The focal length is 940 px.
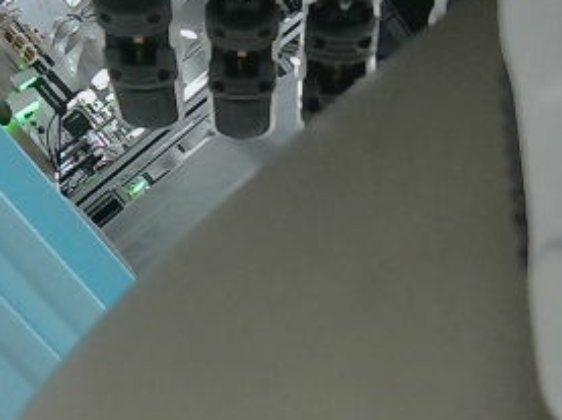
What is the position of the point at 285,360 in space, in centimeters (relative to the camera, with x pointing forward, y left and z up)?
(10.7, 0.0, -1.7)

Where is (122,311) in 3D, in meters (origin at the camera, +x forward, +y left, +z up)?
(0.116, 0.020, -0.013)

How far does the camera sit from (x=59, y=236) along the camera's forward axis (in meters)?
0.670

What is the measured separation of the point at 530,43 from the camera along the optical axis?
79 mm

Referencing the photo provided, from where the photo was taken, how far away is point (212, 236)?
110 mm

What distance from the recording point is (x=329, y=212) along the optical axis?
0.105 metres

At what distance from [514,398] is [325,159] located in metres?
0.033

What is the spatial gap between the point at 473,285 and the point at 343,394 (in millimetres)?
19

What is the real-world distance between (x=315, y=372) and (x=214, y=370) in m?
0.012

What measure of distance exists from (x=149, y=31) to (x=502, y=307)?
4.40 inches

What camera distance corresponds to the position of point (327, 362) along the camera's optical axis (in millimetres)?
106

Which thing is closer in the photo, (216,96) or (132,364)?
(132,364)

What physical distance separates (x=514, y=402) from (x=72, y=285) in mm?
379

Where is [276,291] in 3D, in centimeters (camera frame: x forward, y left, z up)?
(10.7, 0.0, -0.9)

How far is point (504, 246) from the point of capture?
101 millimetres

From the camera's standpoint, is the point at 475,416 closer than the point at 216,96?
Yes

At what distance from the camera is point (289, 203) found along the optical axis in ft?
0.351

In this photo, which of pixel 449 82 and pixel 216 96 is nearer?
pixel 449 82

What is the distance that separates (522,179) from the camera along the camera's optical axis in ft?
0.296

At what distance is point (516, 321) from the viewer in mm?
102
